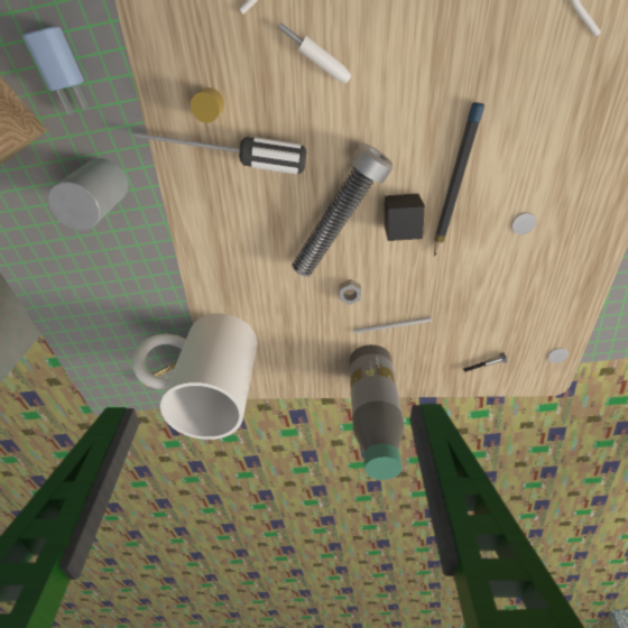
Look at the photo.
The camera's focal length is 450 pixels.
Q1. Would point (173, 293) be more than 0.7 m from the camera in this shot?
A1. No.

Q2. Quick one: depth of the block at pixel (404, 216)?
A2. Close to 34.5 cm.

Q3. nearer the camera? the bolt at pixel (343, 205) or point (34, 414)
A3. I'd say the bolt at pixel (343, 205).

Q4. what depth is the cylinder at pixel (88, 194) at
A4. The cylinder at pixel (88, 194) sits about 31.0 cm away.

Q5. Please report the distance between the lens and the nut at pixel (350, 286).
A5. Estimated at 40.3 cm.

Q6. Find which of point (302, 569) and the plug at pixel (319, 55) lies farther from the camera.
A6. Point (302, 569), it's more distant.

